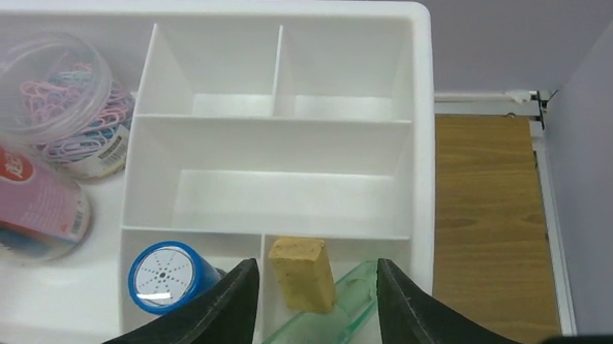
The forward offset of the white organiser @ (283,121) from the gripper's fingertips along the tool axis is 8 cm.
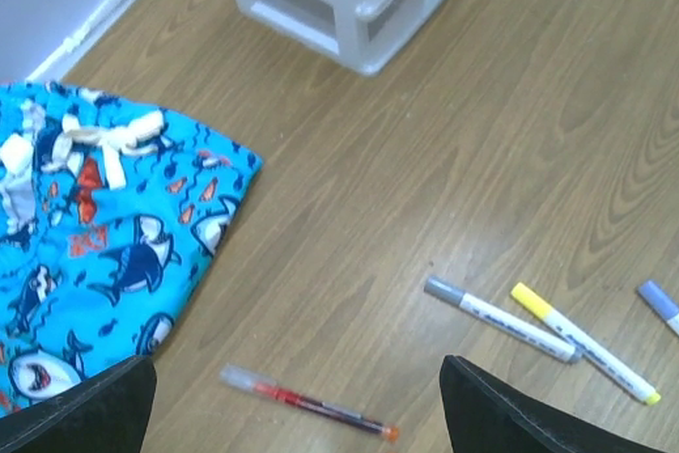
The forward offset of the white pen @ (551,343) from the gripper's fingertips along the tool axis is 13 cm.
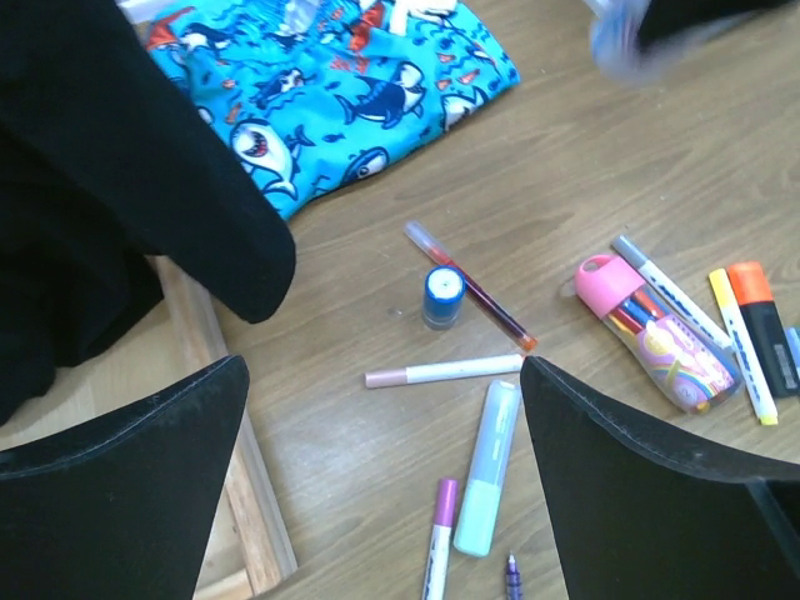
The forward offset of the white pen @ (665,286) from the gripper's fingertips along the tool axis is 18 cm.
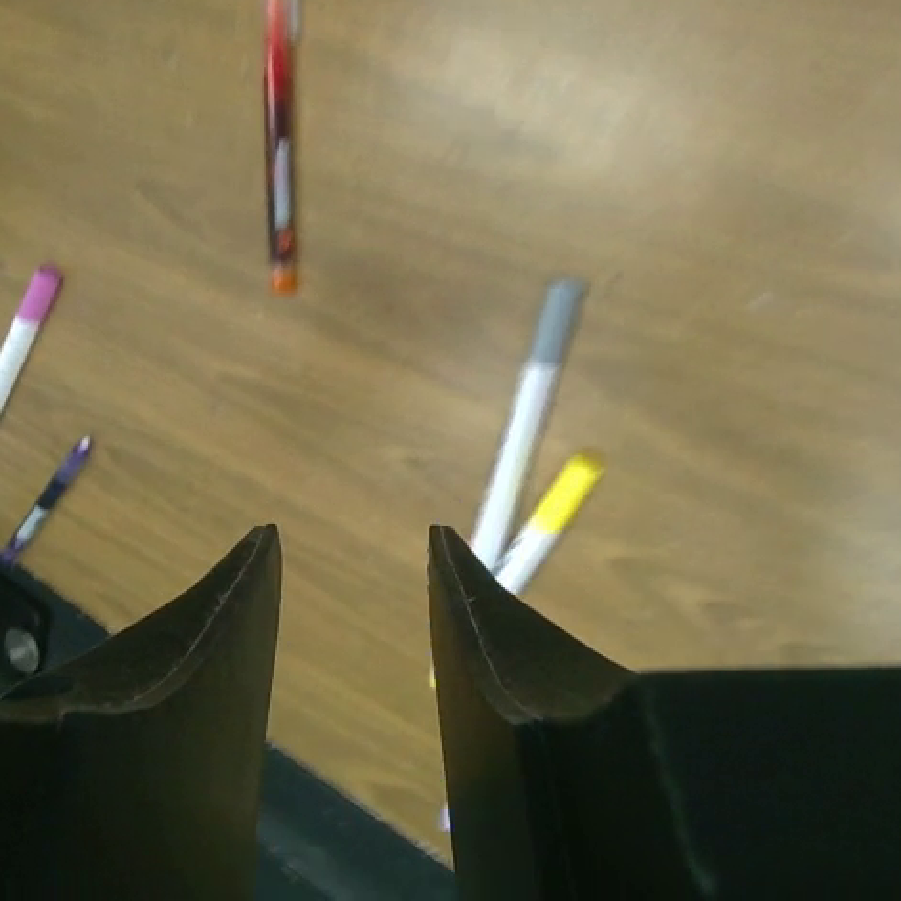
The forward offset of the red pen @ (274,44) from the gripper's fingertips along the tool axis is 22 cm.
